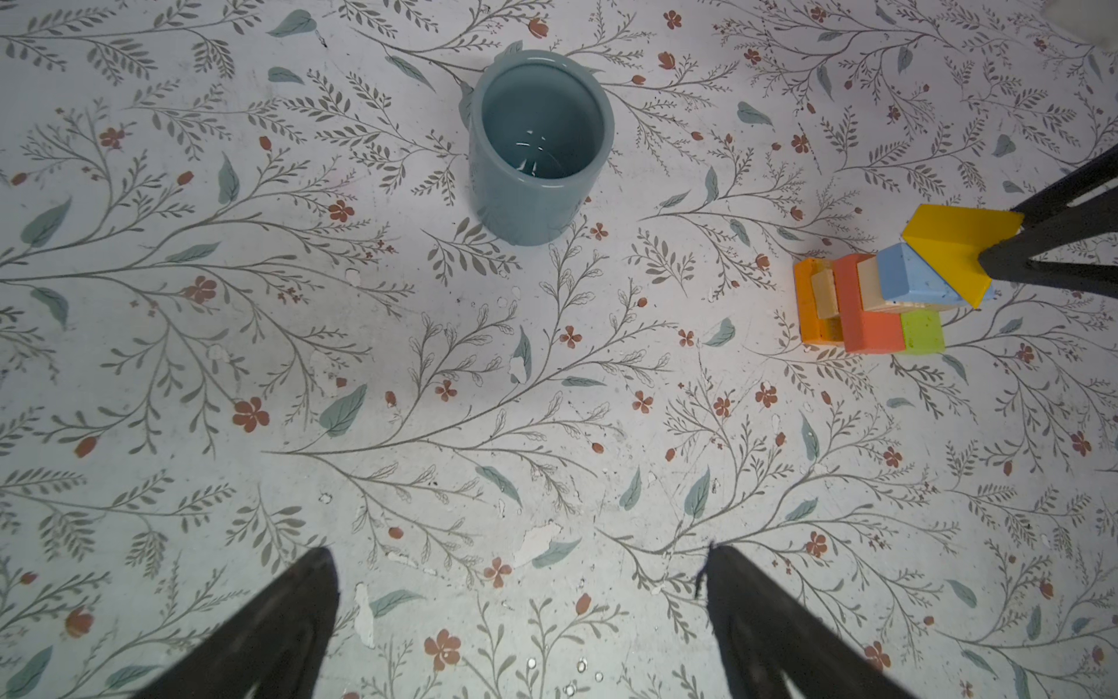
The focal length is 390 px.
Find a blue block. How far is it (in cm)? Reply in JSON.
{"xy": [910, 280], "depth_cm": 22.2}
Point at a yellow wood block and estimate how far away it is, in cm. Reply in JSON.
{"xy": [824, 278], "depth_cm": 27.2}
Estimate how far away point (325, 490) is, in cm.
22.4
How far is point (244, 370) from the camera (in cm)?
22.9
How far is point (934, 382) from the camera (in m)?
0.302
